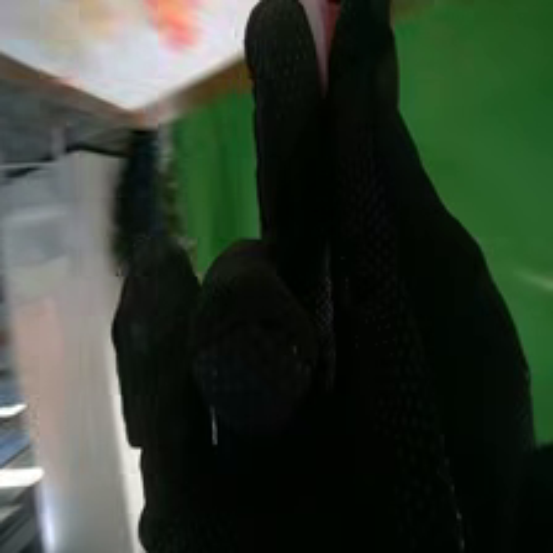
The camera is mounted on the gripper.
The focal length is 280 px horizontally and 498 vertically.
In this image, the depth of the spot at <132, 517> is roughly 2.62 metres.
Between the spot at <176, 72> and the spot at <70, 457>, the more distant from the lens is the spot at <70, 457>.
The camera is separated from the spot at <25, 497> by 3.08 metres.
